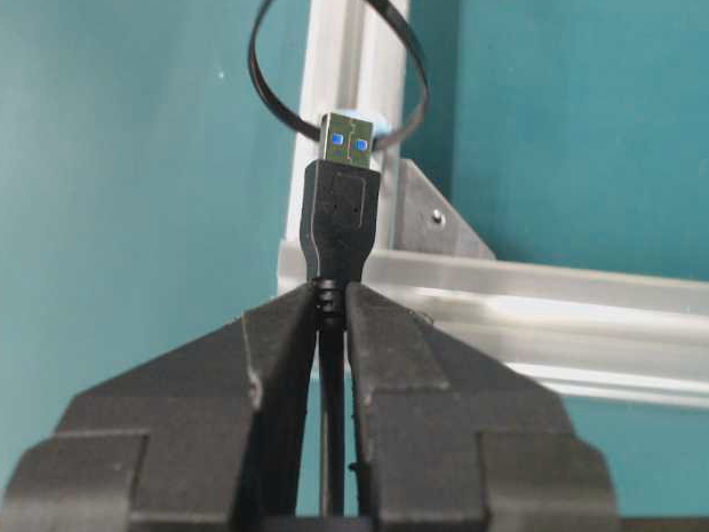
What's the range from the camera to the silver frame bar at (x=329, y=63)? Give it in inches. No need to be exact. 9 inches
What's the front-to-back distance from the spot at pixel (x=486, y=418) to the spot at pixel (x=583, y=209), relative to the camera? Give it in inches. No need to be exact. 7 inches
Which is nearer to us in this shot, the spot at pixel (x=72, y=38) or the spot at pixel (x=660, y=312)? the spot at pixel (x=660, y=312)
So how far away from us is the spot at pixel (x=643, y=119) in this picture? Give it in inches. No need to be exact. 10 inches
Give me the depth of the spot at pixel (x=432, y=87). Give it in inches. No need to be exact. 10 inches
